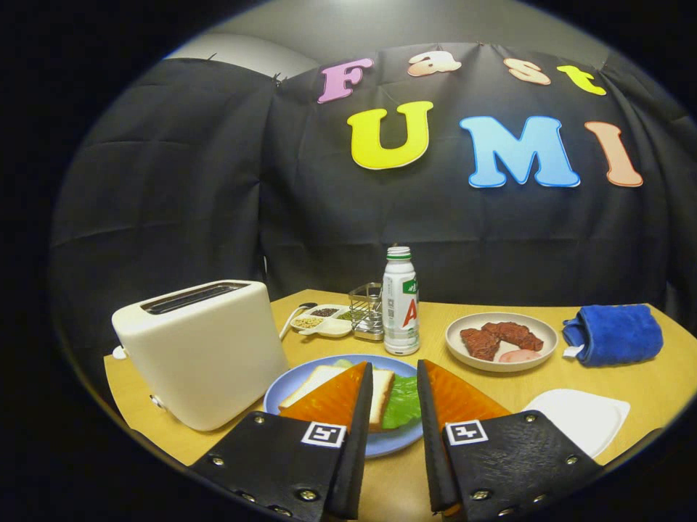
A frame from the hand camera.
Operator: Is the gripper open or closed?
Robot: The gripper is open.
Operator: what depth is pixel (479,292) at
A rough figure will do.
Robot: 23 in
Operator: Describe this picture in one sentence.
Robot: A gripper with orange fingers faces a wooden table with food and kitchen items on it, in front of a black cloth with colorful letters.
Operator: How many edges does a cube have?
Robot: 12 edges
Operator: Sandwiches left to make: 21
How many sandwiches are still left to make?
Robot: 21 sandwiches
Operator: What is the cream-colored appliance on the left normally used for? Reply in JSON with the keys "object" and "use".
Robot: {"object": "toaster", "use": "toasting slices of bread"}
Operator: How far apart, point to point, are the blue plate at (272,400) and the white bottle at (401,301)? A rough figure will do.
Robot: 10 in
